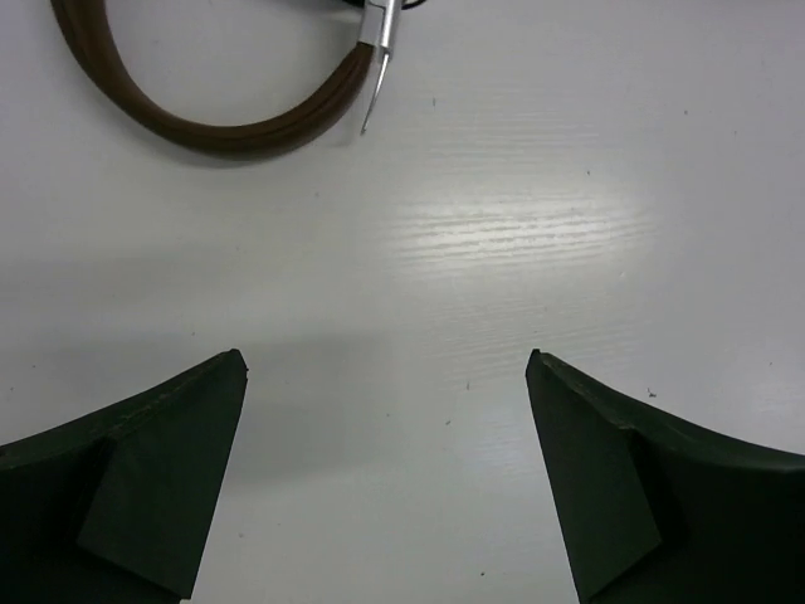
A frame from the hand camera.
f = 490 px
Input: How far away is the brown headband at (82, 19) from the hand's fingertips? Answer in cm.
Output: ~21.4 centimetres
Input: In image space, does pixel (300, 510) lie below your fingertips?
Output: yes
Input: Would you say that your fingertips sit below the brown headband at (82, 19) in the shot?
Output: yes
